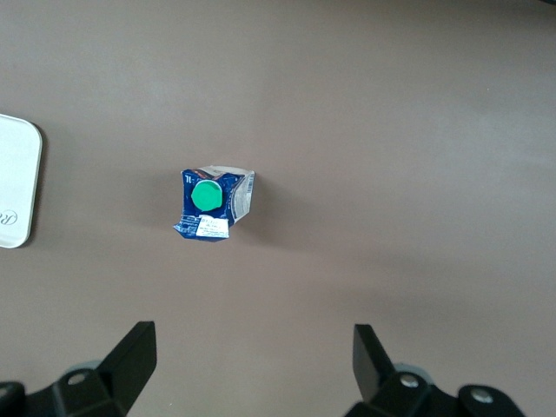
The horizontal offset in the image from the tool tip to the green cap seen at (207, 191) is 2.6 in to the left.
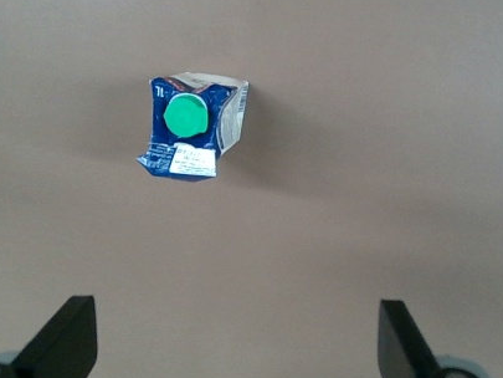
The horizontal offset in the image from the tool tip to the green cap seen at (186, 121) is 2.1 in to the left.
